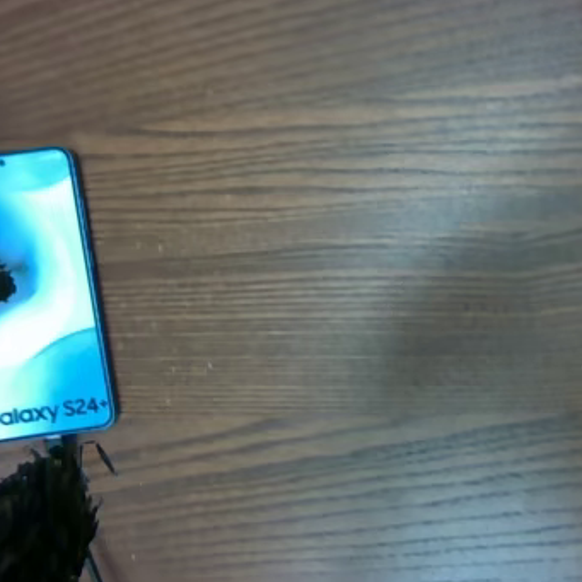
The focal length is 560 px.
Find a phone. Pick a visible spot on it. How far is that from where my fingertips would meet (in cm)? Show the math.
Where the fingertips would meet: pixel (371, 483), depth ≈ 9.5 cm
Phone: pixel (14, 221), depth ≈ 30.3 cm
Ahead = object depth - fingertip depth = 30.3 - 9.5 = 20.8 cm
Right of the fingertips ≈ -19.7 cm
Down from the fingertips ≈ -6.8 cm
Total distance = √(ahead² + right² + down²) = √(20.8² + (-19.7)² + (-6.8)²) = 29.4 cm
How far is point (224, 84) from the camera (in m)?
0.290
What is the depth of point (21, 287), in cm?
30.5
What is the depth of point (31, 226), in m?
0.303
